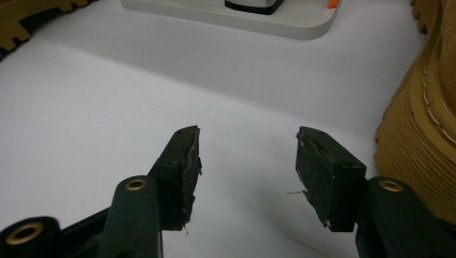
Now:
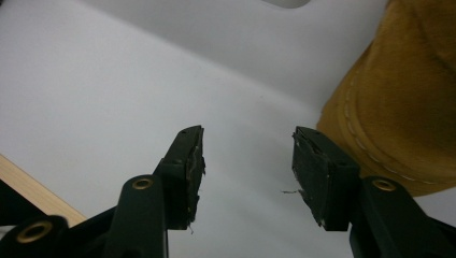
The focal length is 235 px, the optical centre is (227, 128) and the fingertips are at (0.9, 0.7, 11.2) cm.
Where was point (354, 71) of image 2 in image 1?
[423, 61]
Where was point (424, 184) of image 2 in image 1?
out of view
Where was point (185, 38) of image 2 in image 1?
[193, 74]
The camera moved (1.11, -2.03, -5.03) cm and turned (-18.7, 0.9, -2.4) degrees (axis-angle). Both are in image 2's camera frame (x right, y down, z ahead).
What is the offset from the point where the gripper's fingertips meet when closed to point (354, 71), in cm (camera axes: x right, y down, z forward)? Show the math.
Same point in image 1: (423, 61)
Lens distortion: small
Corrected for the turn = (423, 61) rotated by (18.7, -0.9, 2.4) degrees = (452, -22)
Shift in x = 452 - 354 = 98 px
Pixels from centre = 452 - 227 = 225 px
Depth = (focal length · move right - pixels from centre · move ahead) / shift = (235 · 1.11 - 225 · (-5.03)) / 98 = (260.85 - (-1131.75)) / 98 = 1392.6 / 98 = 14.2 cm
Right of the camera = (x - centre x) · depth / focal length = (354 - 227) · 14.2 / 235 = 7.7 cm
Down from the camera = (y - centre y) · depth / focal length = (71 - 128) · 14.2 / 235 = -3.4 cm
From the fingertips = (right, down, depth) - fingertips = (7.7, -3.4, 14.2) - (0.9, 0.7, 11.2) = (6.8, -4.1, 3.0) cm
If I closed now, would that point be between the fingertips? no
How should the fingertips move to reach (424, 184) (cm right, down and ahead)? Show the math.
Same point in image 1: out of view, so can't triangulate
Depth ≈ 12.4 cm
Right of the camera = (x - centre x) · depth / focal length = (424 - 227) · 12.4 / 235 = 10.4 cm
Down from the camera = (y - centre y) · depth / focal length = (184 - 128) · 12.4 / 235 = 3.0 cm
From the fingertips = (right, down, depth) - fingertips = (10.4, 3.0, 12.4) - (0.9, 0.7, 11.2) = (9.5, 2.3, 1.2) cm
If I closed now, would that point be between the fingertips? no
